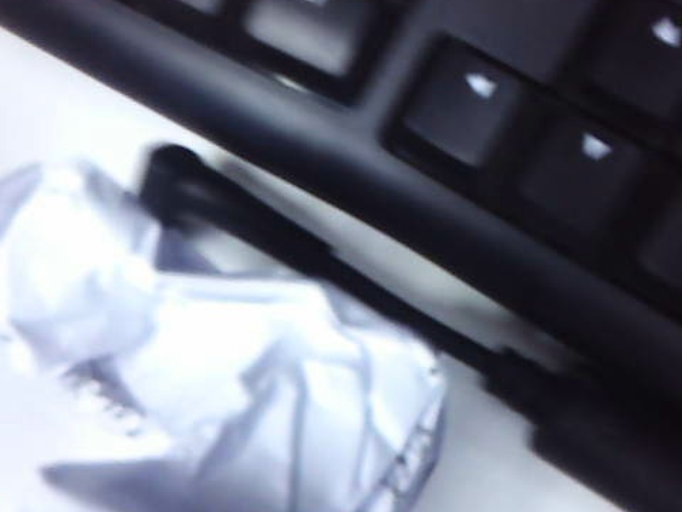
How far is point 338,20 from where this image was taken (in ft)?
0.34

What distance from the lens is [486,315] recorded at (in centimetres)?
11.7

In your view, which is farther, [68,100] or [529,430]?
[68,100]

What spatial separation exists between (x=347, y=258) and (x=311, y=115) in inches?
1.14

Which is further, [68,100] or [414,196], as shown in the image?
[68,100]

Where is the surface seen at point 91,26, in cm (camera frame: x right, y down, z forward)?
(-4.5, -4.1, 11.5)

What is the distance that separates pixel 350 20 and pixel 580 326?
6.0 centimetres

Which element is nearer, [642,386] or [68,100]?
[642,386]

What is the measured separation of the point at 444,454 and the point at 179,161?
7.0 cm

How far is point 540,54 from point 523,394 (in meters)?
0.05

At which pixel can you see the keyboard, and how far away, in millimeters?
(483, 76), 99 millimeters

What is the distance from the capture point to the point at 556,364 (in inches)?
4.52

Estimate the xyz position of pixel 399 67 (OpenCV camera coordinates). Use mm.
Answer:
(9, -30, 102)

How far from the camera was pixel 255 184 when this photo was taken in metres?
0.12

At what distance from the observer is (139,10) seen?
11.2 cm

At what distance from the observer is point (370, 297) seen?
0.11 meters

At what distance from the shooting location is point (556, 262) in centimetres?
9.9

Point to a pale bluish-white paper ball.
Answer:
(212,414)

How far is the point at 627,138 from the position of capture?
9.5 centimetres
